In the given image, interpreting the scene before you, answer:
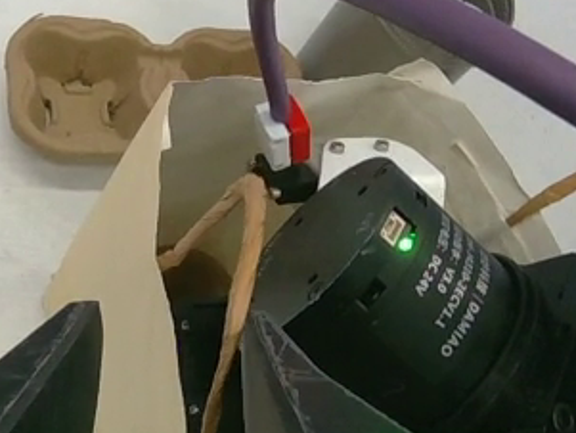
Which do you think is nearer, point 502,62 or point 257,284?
point 502,62

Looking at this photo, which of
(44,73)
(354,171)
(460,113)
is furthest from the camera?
(44,73)

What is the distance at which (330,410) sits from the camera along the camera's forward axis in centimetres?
9.2

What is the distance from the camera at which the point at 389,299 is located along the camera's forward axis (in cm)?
15.7

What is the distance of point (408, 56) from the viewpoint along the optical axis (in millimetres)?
510

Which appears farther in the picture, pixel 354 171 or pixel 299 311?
pixel 354 171

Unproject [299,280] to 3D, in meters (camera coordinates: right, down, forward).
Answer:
(0.002, 0.014, 0.170)

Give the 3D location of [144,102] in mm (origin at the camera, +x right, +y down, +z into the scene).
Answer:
(-97, -77, 505)

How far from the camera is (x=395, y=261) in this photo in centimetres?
15.7

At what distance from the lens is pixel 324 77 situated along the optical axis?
22.44 inches

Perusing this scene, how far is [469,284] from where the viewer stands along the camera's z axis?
16.4cm

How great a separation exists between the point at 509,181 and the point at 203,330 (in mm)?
133

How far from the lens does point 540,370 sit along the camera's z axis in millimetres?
162

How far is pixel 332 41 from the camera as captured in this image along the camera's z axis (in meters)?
0.554

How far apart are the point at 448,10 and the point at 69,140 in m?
0.392

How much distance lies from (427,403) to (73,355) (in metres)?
0.082

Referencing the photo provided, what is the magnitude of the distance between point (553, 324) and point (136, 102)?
392 mm

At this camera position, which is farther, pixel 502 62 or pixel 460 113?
pixel 460 113

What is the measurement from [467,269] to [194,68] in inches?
16.44

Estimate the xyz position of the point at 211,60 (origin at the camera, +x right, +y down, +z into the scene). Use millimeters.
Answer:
(-57, -115, 555)

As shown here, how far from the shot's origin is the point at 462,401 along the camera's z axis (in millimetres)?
163

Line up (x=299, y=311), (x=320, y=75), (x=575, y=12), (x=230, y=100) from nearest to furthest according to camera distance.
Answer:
(x=299, y=311)
(x=230, y=100)
(x=320, y=75)
(x=575, y=12)
